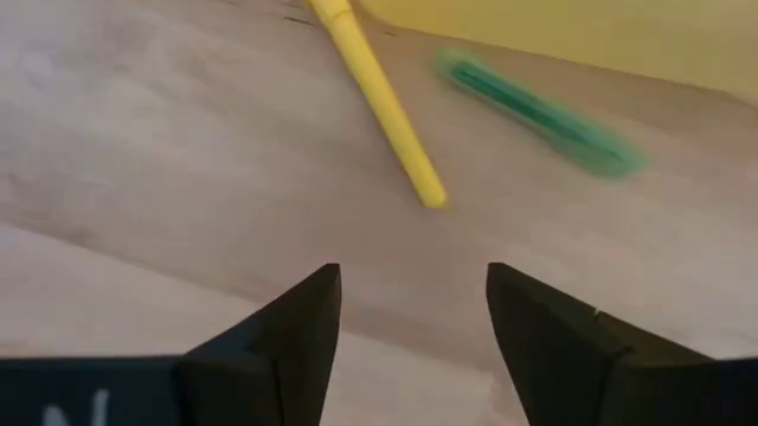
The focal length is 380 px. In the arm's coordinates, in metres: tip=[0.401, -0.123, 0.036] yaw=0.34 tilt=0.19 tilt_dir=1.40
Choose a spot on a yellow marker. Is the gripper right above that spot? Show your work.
Yellow marker: pixel (379, 97)
Where the gripper would land: (397, 242)
Offset right in the image ≈ -0.008 m
Offset up in the image ≈ 0.056 m
Image right, in the arm's axes = (cos(yaw), sin(yaw)) = (cos(0.34), sin(0.34)) = (0.943, 0.333)
Image up, in the arm's axes = (-sin(yaw), cos(yaw)) = (-0.333, 0.943)
Move = offset right × image right + offset up × image up = -0.008 × (0.943, 0.333) + 0.056 × (-0.333, 0.943) = (-0.026, 0.050) m
Target = tip + move = (0.401, -0.123) + (-0.026, 0.050) = (0.375, -0.073) m
Length of the move = √((-0.026)² + 0.050²) = 0.056 m
Lined up (within 0.02 m)? 0.056 ≥ 0.02, so no
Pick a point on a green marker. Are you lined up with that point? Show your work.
Green marker: pixel (539, 116)
Where the gripper would land: (397, 242)
Offset right in the image ≈ 0.055 m
Offset up in the image ≈ 0.050 m
Image right, in the arm's axes = (cos(yaw), sin(yaw)) = (cos(0.34), sin(0.34)) = (0.943, 0.333)
Image up, in the arm's axes = (-sin(yaw), cos(yaw)) = (-0.333, 0.943)
Move = offset right × image right + offset up × image up = 0.055 × (0.943, 0.333) + 0.050 × (-0.333, 0.943) = (0.035, 0.065) m
Target = tip + move = (0.401, -0.123) + (0.035, 0.065) = (0.436, -0.058) m
Length of the move = √(0.035² + 0.065²) = 0.074 m
Lined up (within 0.02 m)? 0.074 ≥ 0.02, so no
